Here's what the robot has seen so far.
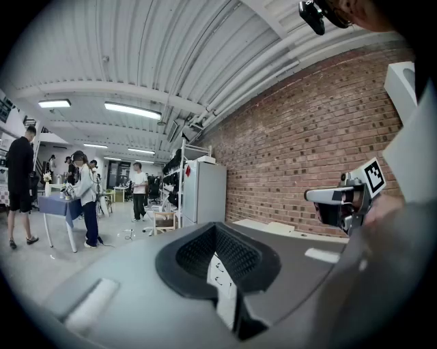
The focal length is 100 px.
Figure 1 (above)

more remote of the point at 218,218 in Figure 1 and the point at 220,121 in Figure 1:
the point at 220,121 in Figure 1
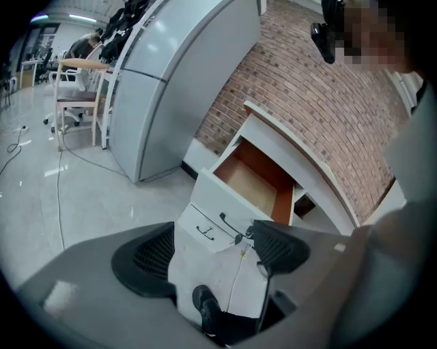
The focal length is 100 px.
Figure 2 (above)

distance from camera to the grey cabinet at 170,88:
0.39 metres
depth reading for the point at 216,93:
0.72 metres
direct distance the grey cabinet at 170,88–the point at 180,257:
0.89 metres
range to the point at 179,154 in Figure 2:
0.94 metres
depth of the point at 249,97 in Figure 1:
1.45 metres
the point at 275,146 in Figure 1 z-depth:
1.10 metres
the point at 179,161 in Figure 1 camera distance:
1.87 metres
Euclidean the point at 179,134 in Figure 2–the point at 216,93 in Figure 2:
0.45 metres
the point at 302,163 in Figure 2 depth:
0.28 metres
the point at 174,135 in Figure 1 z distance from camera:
2.96 metres
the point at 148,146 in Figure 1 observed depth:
4.19 metres
